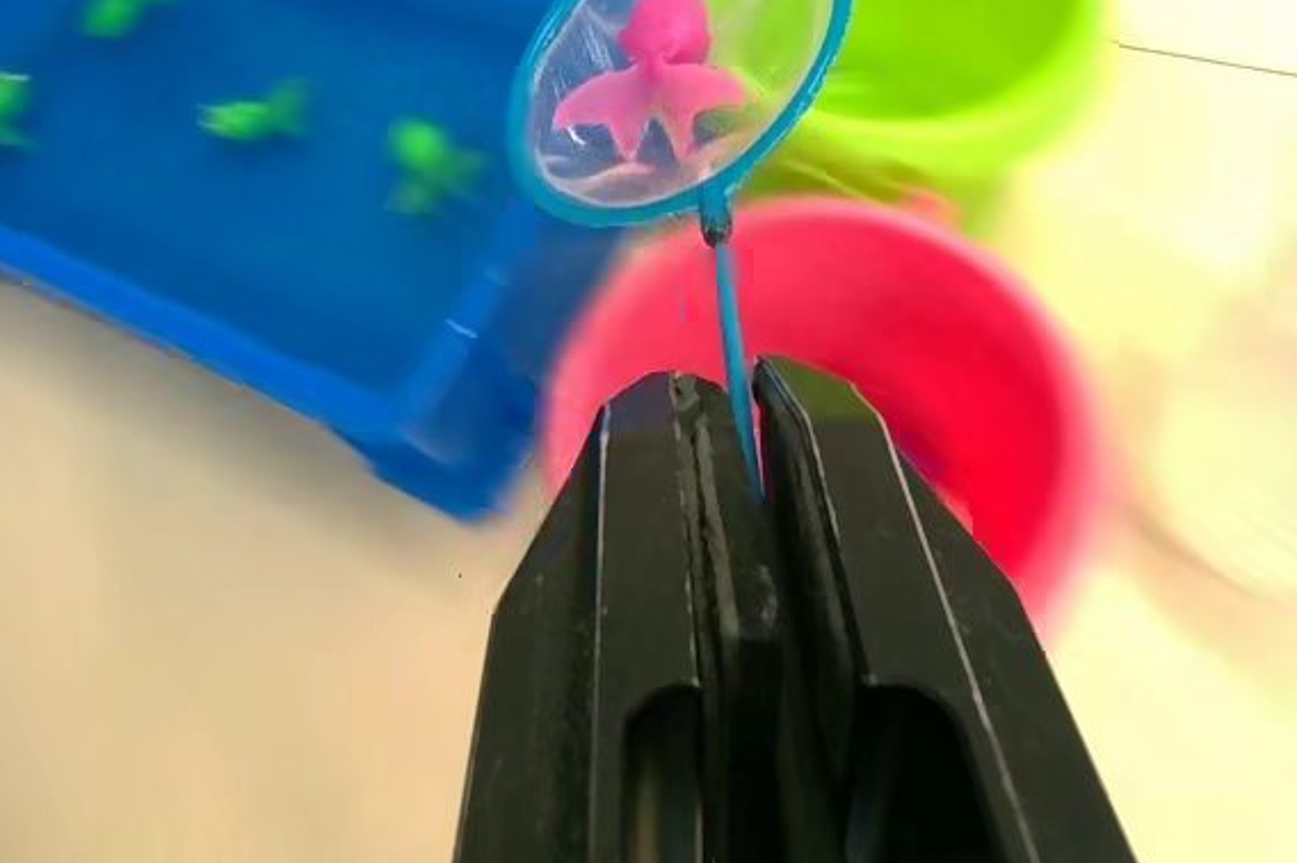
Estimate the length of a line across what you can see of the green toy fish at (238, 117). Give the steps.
Physical size: about 4.1 cm
Edge pixels: (201, 124), (305, 106)
Size in pixels = sqrt((305 - 201)^2 + (124 - 106)^2) = 106 px
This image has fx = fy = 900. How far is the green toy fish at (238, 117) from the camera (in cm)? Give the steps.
Distance = focal length * physical size / size in pixels = 900 * 4.1 / 106 = 34.8 cm
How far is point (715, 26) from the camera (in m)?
0.171
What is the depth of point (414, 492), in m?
0.268
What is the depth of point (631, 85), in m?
0.175
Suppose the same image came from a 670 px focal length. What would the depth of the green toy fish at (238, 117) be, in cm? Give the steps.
Distance = focal length * physical size / size in pixels = 670 * 4.1 / 106 = 25.9 cm
